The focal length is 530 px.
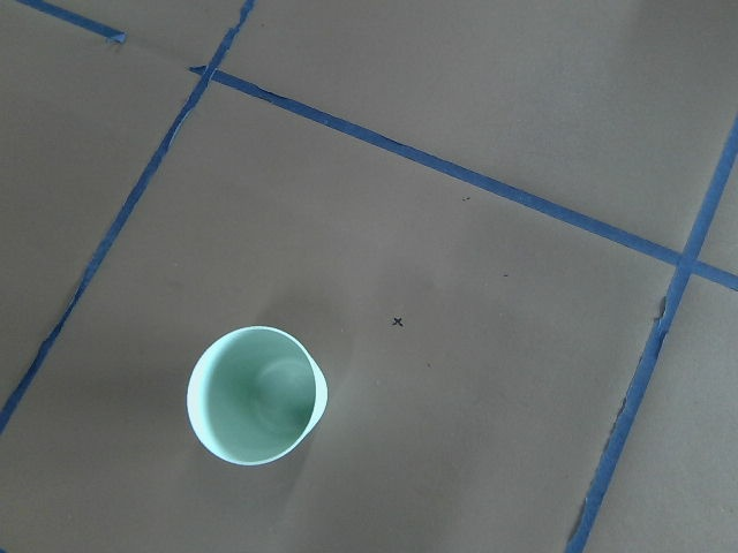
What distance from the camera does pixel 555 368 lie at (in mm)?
365

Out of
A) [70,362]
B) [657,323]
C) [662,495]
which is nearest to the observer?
[662,495]

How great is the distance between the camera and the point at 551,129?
404 millimetres

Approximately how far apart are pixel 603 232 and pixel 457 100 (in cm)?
14.9

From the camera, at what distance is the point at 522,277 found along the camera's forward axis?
15.03 inches

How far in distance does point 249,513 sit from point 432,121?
12.46 inches

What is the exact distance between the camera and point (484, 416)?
363mm

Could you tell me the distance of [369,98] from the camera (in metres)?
0.426

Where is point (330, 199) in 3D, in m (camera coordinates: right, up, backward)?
(-0.031, 0.058, -0.410)

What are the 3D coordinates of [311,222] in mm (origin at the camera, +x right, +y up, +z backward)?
(-45, 40, -408)

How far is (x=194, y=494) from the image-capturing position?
1.221 ft

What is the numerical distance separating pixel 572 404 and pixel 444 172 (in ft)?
0.623

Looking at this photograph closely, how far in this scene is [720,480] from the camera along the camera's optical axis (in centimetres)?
33.9

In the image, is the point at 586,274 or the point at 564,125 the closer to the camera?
the point at 586,274

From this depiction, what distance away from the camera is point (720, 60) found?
40.2 cm

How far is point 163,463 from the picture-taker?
1.244 ft

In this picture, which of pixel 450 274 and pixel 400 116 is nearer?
pixel 450 274

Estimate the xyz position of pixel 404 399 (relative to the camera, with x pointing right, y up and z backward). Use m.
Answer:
(0.023, -0.087, -0.371)

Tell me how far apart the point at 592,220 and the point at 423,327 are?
0.144 m

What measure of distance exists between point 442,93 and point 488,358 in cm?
20.9

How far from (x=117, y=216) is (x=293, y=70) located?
0.185 m

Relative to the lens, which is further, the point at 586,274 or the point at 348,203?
the point at 348,203

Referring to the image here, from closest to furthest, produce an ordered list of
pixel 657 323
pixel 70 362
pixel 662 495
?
pixel 662 495 → pixel 657 323 → pixel 70 362
